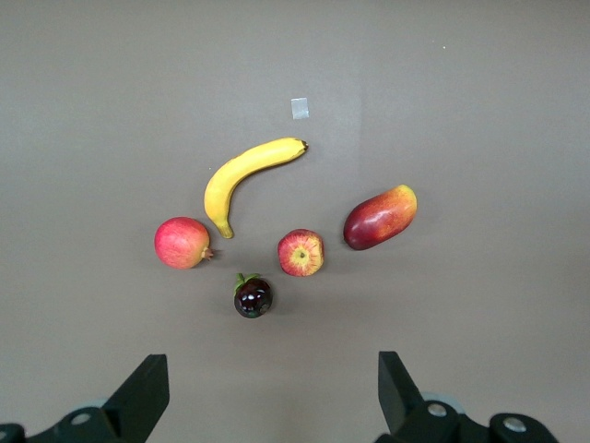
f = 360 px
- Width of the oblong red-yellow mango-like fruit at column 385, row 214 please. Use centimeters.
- 6.2 centimeters
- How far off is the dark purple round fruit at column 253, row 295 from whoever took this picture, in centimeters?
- The camera is 52.9 centimeters from the dark purple round fruit at column 253, row 295.
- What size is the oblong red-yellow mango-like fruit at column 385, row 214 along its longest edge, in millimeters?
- 115 millimeters.
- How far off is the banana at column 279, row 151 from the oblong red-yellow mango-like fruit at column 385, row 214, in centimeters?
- Around 17.6 centimeters.
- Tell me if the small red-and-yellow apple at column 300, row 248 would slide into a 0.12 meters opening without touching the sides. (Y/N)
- Y.
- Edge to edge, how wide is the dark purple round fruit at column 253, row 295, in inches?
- It's about 2.2 inches across.
